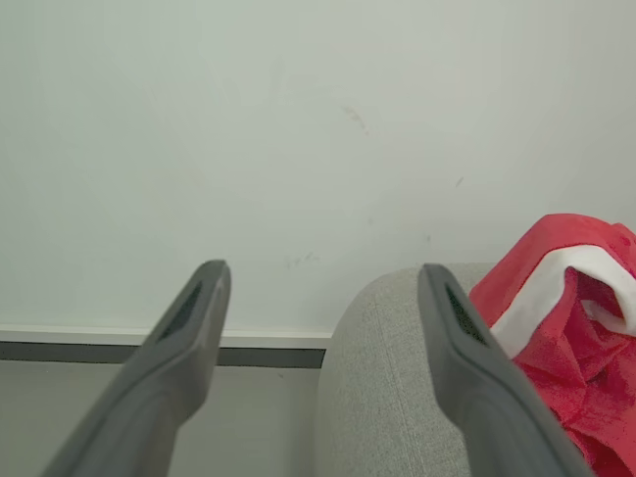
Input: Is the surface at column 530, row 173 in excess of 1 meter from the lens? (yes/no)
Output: no
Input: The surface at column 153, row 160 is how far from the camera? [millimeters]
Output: 651
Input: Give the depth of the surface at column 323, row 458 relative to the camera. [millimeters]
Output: 414
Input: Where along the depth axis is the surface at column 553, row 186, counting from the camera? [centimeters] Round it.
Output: 69
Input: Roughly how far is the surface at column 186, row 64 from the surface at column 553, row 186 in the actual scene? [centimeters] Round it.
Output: 53
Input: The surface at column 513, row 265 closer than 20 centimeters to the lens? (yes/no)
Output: no
